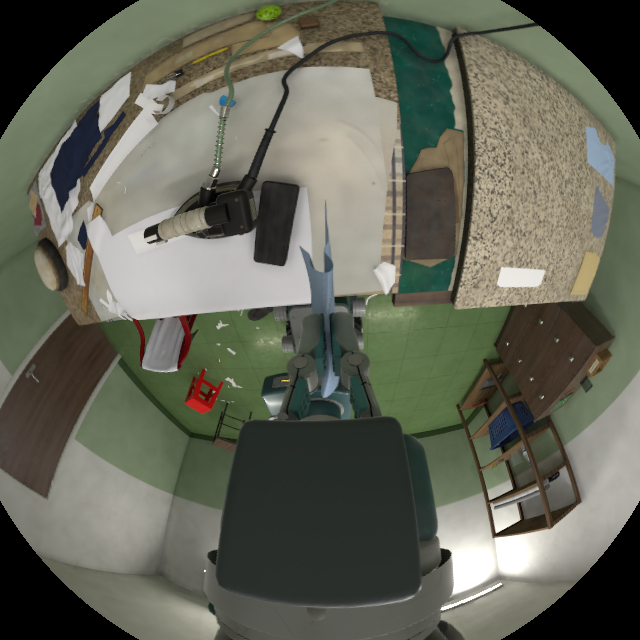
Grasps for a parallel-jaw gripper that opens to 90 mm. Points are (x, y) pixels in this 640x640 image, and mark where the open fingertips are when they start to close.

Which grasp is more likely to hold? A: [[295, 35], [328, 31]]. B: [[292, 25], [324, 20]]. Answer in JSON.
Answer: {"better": "B", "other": "misses"}

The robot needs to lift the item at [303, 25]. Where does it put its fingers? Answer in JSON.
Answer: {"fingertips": [[291, 28], [327, 21]]}

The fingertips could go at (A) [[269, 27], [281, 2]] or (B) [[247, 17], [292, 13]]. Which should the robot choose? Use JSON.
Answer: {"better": "B", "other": "blocked"}

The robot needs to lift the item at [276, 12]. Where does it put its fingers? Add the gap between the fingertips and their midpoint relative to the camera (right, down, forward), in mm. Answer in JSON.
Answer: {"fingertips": [[252, 19], [286, 10]], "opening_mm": 65, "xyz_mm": [-94, -568, 101]}

